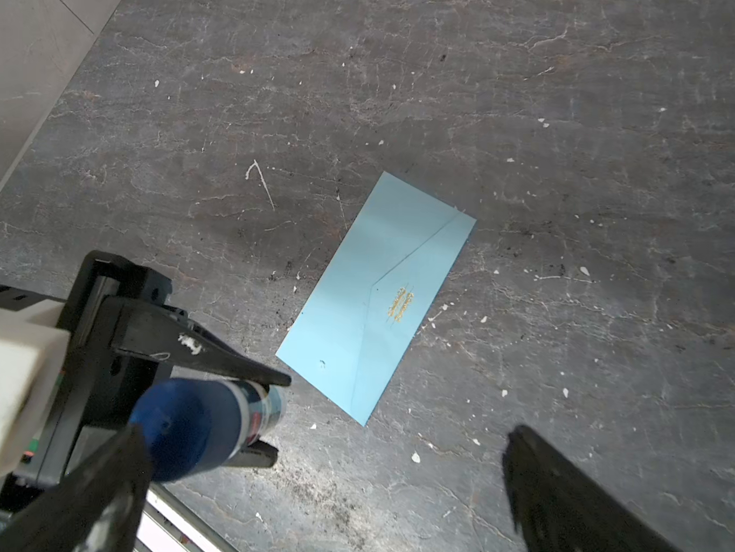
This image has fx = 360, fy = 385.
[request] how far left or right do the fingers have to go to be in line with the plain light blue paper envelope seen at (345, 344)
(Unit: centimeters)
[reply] Right 2.0 cm
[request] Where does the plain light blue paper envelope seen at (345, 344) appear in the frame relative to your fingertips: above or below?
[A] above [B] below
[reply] A
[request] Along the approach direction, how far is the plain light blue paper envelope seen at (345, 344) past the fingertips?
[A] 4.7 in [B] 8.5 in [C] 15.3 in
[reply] B
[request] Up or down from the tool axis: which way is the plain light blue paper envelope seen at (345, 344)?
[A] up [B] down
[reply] B
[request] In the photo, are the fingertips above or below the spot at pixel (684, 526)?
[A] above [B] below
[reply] A
